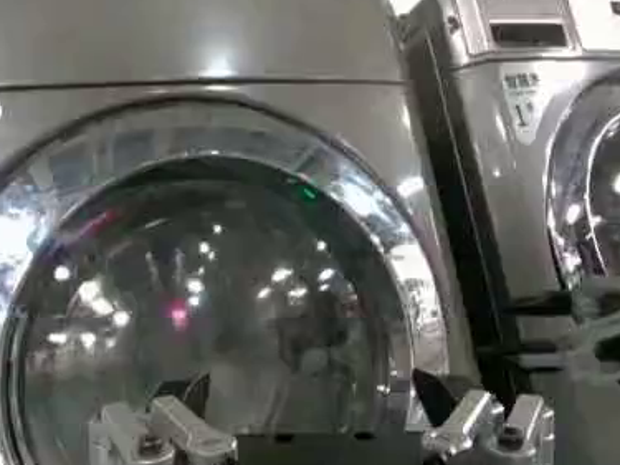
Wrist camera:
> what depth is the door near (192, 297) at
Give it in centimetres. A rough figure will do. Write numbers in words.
Fifty-nine centimetres.
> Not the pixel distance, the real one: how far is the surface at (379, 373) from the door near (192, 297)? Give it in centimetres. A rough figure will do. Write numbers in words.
Twenty-four centimetres.
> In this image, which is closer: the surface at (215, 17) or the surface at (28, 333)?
The surface at (28, 333).
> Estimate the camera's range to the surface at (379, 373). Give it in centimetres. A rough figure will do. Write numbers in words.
Sixty-six centimetres.
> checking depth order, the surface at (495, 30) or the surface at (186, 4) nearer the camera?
The surface at (186, 4).
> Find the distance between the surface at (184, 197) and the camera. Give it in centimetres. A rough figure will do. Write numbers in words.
Sixty centimetres.
